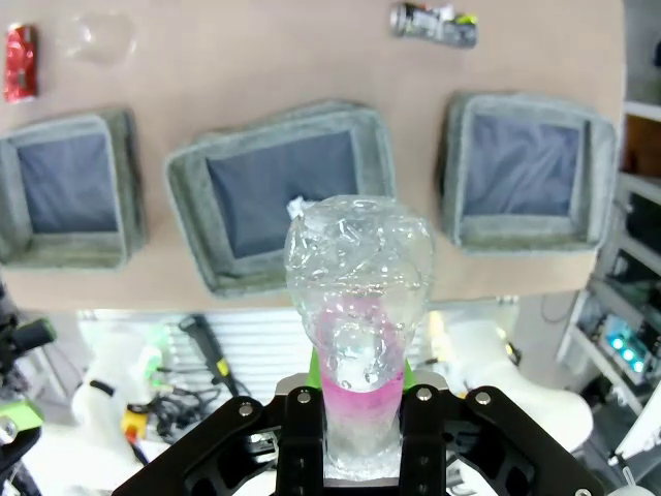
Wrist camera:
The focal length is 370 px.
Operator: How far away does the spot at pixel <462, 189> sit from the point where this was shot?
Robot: about 48.7 centimeters
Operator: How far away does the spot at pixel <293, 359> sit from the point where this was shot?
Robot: about 83.8 centimeters
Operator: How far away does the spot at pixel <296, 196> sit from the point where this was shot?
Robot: about 53.7 centimeters
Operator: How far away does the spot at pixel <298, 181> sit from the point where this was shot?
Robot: about 52.8 centimeters
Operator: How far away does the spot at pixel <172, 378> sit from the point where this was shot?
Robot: about 80.6 centimeters
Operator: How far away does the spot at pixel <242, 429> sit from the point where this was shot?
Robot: about 9.1 centimeters
